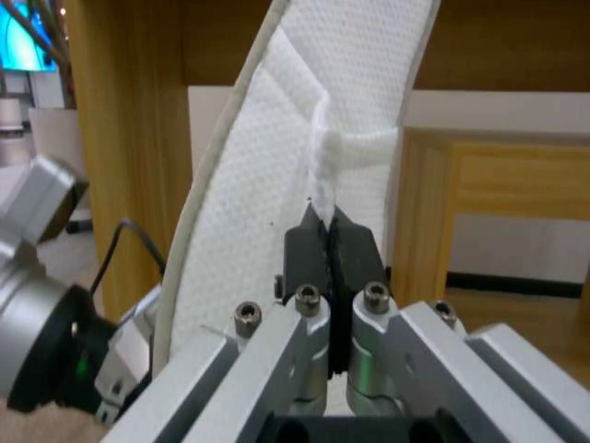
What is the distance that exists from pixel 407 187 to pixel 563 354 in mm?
545

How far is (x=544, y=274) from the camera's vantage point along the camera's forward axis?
3.772 feet

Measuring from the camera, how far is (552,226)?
3.623 feet

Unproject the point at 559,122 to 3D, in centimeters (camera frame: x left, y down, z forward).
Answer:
(-86.4, -24.0, 97.1)

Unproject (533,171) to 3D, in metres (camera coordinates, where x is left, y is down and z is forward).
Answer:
(-0.400, -0.061, 0.499)

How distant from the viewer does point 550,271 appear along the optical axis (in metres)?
1.15

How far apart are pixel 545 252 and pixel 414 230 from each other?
2.722 feet

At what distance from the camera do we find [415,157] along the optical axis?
2.207 ft

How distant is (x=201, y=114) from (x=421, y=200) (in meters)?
0.86

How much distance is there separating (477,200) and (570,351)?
595mm

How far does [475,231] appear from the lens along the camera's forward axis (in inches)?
45.04

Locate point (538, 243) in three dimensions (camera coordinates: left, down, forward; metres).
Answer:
(-0.918, 0.066, 1.119)

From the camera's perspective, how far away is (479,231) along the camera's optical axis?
1.14m

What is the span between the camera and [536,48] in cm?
72.8

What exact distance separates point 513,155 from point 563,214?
0.12 metres

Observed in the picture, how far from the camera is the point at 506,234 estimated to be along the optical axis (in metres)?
1.14

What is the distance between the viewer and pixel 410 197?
70.6cm
